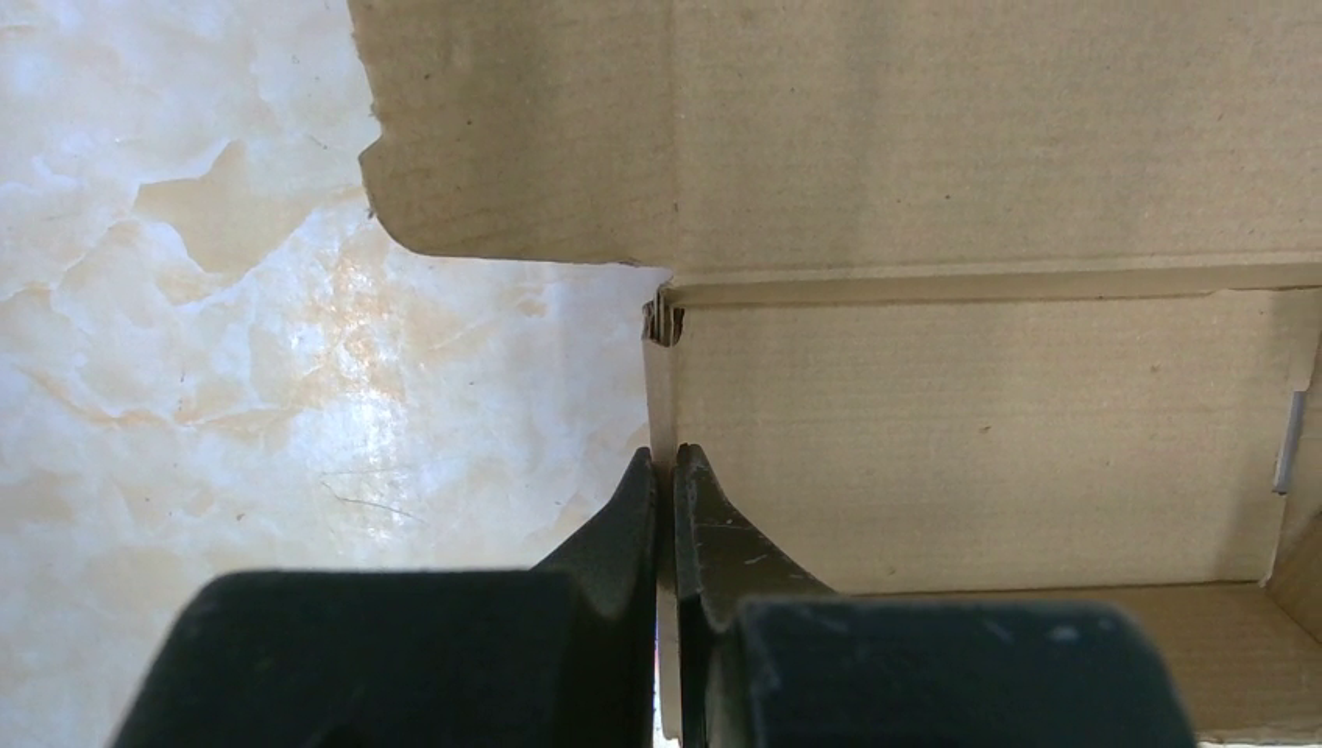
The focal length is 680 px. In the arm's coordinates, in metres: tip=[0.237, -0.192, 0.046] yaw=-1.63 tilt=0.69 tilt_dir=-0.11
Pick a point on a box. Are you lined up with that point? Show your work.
Box: at (970, 201)
Going straight down, the gripper lands at: (668, 432)
Offset right in the image ≈ 0.070 m
Offset up in the image ≈ 0.057 m
Image right, in the arm's axes = (cos(yaw), sin(yaw)) = (cos(-1.63), sin(-1.63)) = (-0.059, -0.998)
Image up, in the arm's axes = (-sin(yaw), cos(yaw)) = (0.998, -0.059)
Move = offset right × image right + offset up × image up = 0.070 × (-0.059, -0.998) + 0.057 × (0.998, -0.059) = (0.053, -0.073) m
Goal = tip + move = (0.237, -0.192) + (0.053, -0.073) = (0.290, -0.265) m
Distance to move = √(0.053² + (-0.073)²) = 0.090 m
Lined up (within 0.02 m)? 0.090 ≥ 0.02, so no
